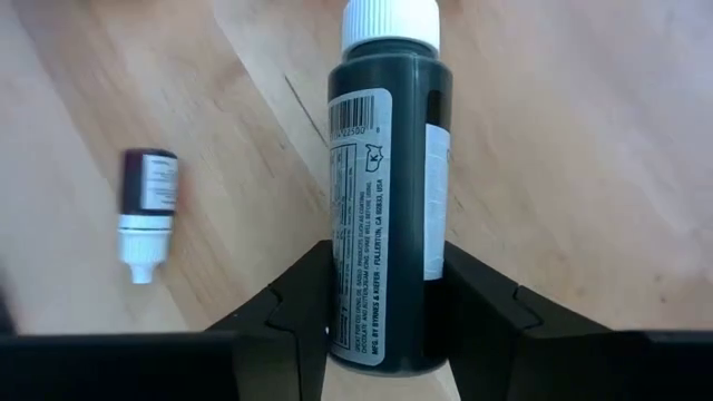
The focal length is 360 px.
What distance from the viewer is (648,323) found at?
0.384 ft

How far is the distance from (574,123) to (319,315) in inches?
4.36

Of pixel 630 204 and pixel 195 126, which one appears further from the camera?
pixel 195 126

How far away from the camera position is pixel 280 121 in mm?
141

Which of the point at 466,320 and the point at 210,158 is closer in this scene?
the point at 466,320

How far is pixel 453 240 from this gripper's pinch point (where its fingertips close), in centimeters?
3.1

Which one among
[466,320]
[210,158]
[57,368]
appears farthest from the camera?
[210,158]

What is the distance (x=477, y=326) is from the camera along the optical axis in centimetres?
7.5

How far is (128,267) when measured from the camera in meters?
0.15

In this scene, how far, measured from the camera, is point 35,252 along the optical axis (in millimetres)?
154

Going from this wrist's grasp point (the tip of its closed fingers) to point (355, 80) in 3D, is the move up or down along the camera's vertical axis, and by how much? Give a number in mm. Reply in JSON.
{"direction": "up", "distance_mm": 48}

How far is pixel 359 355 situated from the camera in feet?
0.28

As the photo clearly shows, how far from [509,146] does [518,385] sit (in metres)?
0.09

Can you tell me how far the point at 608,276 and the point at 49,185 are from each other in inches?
8.80

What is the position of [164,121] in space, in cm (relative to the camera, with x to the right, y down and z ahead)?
(-7.9, -3.3, 15.0)

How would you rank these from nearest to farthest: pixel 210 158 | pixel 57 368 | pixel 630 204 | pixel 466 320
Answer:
pixel 57 368 → pixel 466 320 → pixel 630 204 → pixel 210 158

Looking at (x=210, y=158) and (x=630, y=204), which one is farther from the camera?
(x=210, y=158)

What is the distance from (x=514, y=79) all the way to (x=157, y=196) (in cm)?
13.6

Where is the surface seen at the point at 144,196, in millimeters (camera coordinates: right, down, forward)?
(-75, -1, 129)

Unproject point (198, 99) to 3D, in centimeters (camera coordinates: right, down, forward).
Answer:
(-6.4, -4.1, 14.8)

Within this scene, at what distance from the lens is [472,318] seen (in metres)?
0.08

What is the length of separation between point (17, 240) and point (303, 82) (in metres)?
0.14

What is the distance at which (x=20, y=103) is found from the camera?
0.534ft

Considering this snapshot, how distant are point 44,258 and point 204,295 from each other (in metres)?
0.08

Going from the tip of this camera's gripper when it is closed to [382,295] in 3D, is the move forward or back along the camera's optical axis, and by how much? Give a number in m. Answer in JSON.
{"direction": "back", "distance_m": 0.025}

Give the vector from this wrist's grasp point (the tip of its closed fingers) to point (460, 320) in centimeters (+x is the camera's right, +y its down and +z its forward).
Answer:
(1.4, 0.9, -2.6)

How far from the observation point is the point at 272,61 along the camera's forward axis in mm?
144
